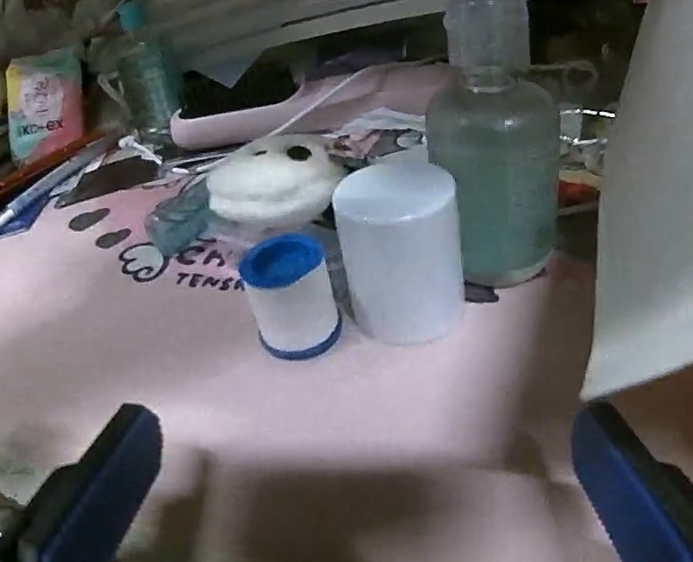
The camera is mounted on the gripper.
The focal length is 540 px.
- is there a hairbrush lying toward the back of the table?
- yes, there's a pink one with dark bristles near the back.
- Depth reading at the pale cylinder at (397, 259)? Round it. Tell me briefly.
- The pale cylinder at (397, 259) has a depth from the camera of 6 in.
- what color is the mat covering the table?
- light pink
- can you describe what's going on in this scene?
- a gripper is reaching over a cluttered table with a pink printed mat on it. near the middle are a small white cylinder with blue ends, a bigger plain white cylinder and a white plush-looking thing with dark eyes, with a bottle of greenish liquid just behind. pens, a hairbrush, a colorful packet and other odds and ends are piled along the back.
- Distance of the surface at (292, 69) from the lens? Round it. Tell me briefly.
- From where the picture was taken, the surface at (292, 69) is about 14 in away.
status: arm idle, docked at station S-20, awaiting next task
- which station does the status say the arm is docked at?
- the arm is docked at station S-20.
